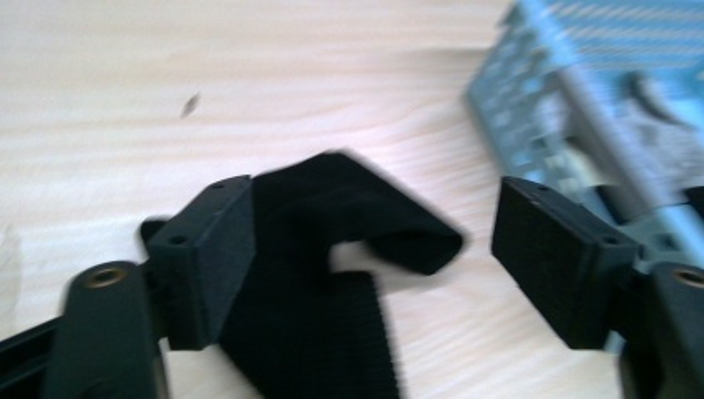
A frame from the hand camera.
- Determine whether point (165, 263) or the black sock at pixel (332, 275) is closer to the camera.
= point (165, 263)
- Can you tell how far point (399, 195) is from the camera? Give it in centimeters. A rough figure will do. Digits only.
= 21
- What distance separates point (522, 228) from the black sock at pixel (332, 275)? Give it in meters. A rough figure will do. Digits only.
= 0.11
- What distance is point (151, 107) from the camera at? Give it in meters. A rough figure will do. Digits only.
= 0.20
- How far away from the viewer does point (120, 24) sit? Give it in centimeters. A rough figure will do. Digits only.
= 23
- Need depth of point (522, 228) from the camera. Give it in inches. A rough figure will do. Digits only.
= 4
